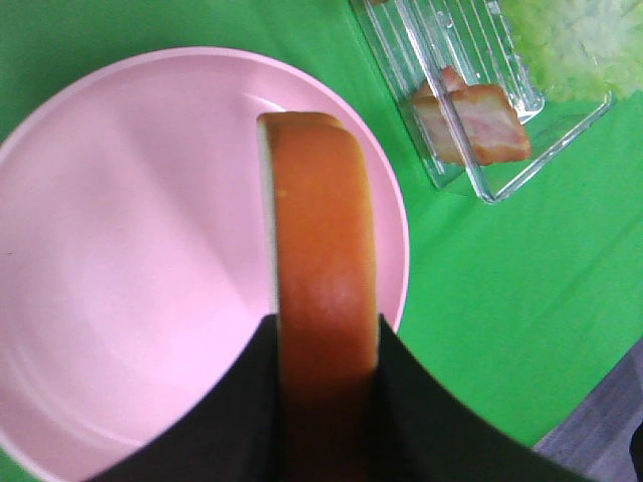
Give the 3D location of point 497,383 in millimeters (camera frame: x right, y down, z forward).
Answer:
(130, 119, 364)

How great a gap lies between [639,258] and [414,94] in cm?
28.7

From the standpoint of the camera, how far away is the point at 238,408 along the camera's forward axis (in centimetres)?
7.8

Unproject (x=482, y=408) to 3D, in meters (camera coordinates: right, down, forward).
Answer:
(0.117, 0.136, 0.358)

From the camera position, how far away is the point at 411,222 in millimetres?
319

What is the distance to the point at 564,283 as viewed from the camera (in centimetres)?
39.4

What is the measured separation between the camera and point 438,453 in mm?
65

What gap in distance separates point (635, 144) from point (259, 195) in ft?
1.148

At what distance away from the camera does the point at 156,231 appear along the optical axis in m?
0.237

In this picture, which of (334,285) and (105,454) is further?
(105,454)

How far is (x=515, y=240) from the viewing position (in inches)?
14.39

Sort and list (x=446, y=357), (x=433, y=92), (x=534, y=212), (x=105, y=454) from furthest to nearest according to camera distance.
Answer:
1. (x=534, y=212)
2. (x=446, y=357)
3. (x=433, y=92)
4. (x=105, y=454)

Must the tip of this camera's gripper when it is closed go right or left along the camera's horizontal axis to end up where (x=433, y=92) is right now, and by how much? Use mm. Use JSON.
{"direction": "right", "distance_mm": 63}

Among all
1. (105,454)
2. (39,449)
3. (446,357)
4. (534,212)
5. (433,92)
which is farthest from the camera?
(534,212)

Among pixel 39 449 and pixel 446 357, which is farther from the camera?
pixel 446 357

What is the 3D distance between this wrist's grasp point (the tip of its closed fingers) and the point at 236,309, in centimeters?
14.4

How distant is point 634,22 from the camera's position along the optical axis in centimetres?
31.0

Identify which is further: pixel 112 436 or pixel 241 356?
pixel 112 436

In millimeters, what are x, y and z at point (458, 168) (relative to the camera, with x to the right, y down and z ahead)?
(86, -31, 306)

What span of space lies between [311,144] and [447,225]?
0.846ft

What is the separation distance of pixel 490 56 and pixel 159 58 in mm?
232

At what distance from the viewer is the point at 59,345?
21.7cm

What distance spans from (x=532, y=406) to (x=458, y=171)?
8.07 inches

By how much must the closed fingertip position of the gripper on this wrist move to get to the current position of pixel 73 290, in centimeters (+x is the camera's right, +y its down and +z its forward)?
(-10.7, 0.0, 9.8)

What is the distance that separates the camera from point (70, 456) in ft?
0.677

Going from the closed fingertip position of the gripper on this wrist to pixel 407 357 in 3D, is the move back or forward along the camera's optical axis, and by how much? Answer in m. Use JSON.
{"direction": "back", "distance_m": 0.027}

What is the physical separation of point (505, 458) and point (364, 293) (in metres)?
0.033
